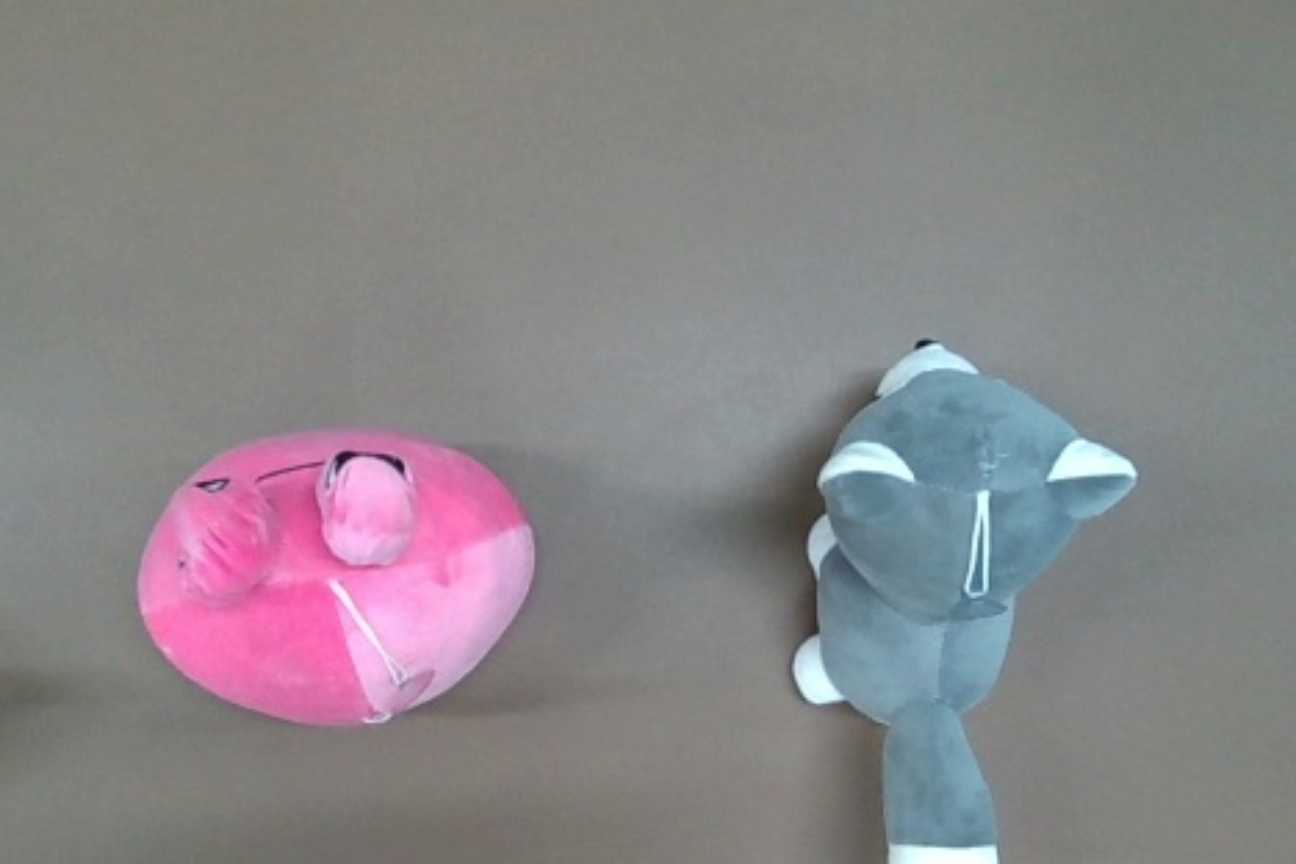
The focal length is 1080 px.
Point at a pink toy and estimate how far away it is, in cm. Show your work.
Pixel: (336, 574)
Edge pixels: (139, 577), (530, 577)
Apparent span = 530 - 139 = 391 px
Real span: about 18.1 cm
Distance from the camera = focal length * real span / apparent span = 1080 * 18.1 / 391 = 50.0 cm
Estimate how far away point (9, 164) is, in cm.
59.5
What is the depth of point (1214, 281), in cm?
61.3
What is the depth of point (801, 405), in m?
0.61
